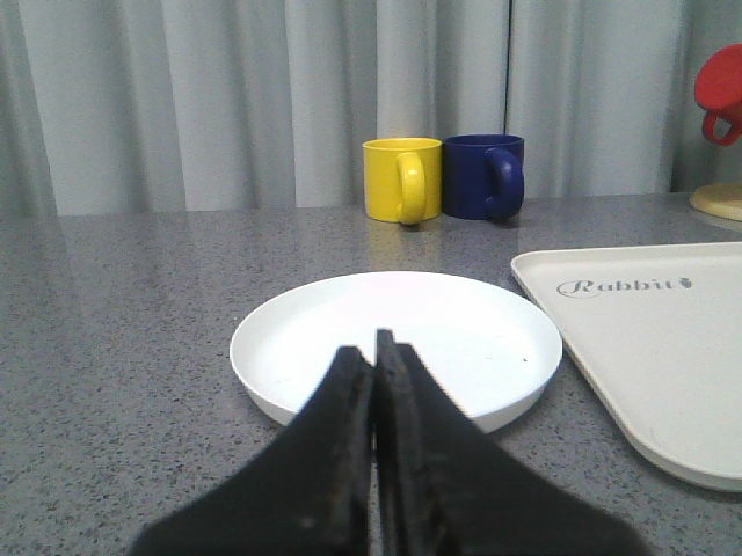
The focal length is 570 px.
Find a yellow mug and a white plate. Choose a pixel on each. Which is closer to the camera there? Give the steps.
Yellow mug: pixel (400, 165), depth ≈ 58.4 cm
White plate: pixel (488, 344), depth ≈ 34.4 cm
Comparison: 34.4 < 58.4
Closer: white plate
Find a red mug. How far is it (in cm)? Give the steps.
Pixel: (720, 75)
Edges: (718, 51), (718, 144)
Size in the image = 144 − 51 = 93 px
True size ≈ 9.1 cm
Distance from the camera = focal length × true size ÷ size in the image = 570 × 9.1 ÷ 93 = 55.8 cm
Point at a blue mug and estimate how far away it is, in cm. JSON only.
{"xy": [482, 165], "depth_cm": 59.4}
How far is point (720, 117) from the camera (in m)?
0.559
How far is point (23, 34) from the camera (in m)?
0.653
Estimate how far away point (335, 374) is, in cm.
10.5
